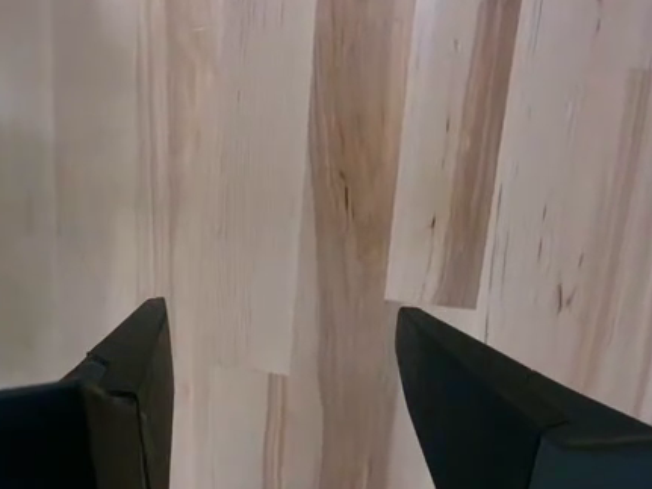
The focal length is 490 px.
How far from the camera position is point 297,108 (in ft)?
0.751

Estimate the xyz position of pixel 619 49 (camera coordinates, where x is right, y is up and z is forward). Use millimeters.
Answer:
(121, 81, 214)

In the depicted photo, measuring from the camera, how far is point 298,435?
10.26 inches

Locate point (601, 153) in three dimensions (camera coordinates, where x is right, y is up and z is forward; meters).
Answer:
(0.118, 0.039, 0.222)

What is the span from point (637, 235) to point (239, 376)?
0.199 m

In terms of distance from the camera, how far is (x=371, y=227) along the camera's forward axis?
0.776 feet

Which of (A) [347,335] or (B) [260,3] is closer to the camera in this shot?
(B) [260,3]

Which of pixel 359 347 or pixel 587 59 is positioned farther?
pixel 359 347

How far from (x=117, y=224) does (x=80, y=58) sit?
0.085m

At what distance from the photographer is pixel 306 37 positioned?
0.731 ft

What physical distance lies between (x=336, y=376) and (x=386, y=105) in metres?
0.135

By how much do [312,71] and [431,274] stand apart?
4.32 inches

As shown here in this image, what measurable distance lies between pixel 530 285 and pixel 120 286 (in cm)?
20.5

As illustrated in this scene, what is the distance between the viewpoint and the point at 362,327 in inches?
9.69

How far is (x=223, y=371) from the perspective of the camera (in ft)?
0.843

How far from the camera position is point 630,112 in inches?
8.60

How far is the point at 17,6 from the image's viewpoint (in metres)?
0.230

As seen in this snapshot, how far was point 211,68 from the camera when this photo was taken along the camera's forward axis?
22.8 centimetres

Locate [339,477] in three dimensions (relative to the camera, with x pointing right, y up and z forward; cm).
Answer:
(0.7, -12.5, 26.3)

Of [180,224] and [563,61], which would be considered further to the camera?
[180,224]

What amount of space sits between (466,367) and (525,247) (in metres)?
0.171
